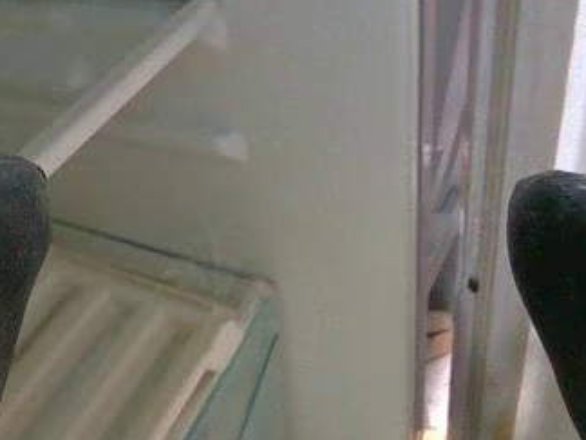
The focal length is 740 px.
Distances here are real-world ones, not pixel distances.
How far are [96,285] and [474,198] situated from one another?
0.21 metres

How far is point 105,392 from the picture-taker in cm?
36.3

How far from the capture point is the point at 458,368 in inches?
16.84

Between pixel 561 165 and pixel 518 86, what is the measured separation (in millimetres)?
37

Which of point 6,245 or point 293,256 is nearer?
point 6,245

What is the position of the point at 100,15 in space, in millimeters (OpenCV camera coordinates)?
(-89, -94, 327)

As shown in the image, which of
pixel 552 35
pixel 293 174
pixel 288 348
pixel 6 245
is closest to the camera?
pixel 6 245

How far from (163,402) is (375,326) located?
0.13 m

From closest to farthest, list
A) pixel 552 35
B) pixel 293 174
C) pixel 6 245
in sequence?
pixel 6 245 → pixel 552 35 → pixel 293 174

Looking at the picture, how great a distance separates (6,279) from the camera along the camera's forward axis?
3.28 inches

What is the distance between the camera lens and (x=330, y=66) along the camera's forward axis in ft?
1.02

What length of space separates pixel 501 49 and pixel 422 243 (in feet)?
0.38

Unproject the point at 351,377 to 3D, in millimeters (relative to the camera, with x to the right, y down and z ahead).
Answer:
(34, 94, 458)

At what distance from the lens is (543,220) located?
0.10 m

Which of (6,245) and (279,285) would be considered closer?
(6,245)

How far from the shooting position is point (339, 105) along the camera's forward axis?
32.3 cm

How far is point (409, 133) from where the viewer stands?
322mm

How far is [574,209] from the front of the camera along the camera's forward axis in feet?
0.30

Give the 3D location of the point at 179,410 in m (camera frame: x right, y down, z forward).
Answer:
(-0.055, 0.091, 0.361)

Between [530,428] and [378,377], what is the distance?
8.6 cm

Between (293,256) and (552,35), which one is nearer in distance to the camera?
(552,35)

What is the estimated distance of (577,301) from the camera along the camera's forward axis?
0.09 meters

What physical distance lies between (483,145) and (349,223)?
0.270ft
